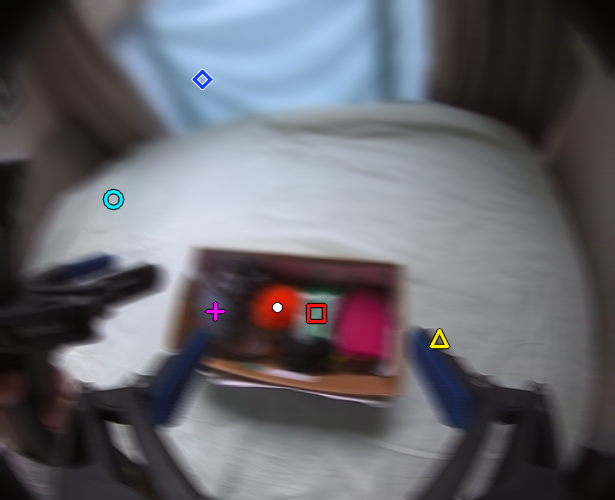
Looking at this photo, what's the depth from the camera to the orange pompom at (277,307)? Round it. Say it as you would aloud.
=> Thirty-one centimetres
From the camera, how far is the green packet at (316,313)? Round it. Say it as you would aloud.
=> Thirty-two centimetres
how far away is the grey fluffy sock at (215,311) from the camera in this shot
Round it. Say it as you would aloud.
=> Thirty-two centimetres
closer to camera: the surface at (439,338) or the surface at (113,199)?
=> The surface at (439,338)
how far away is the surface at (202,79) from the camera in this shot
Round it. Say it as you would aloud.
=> Seventy-one centimetres
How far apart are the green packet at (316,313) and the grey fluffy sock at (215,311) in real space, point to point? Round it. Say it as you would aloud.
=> Fifteen centimetres
